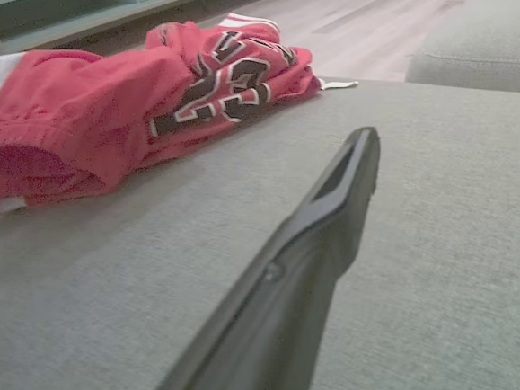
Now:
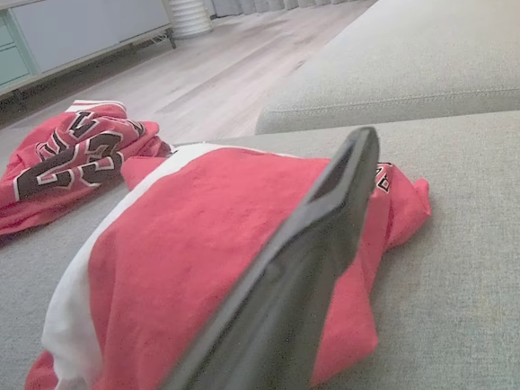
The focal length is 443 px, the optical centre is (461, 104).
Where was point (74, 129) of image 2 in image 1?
[219, 51]
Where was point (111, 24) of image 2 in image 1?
out of view
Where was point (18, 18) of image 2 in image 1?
out of view
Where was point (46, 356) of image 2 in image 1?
out of view
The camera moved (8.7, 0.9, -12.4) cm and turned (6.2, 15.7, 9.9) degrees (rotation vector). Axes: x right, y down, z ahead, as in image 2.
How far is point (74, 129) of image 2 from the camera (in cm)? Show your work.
In image 1: (219, 51)
Lens distortion: too large to triangulate
Estimated depth ~ 42.2 cm
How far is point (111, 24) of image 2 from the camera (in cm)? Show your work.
In image 1: out of view, so can't triangulate
Estimated depth ~ 252.8 cm
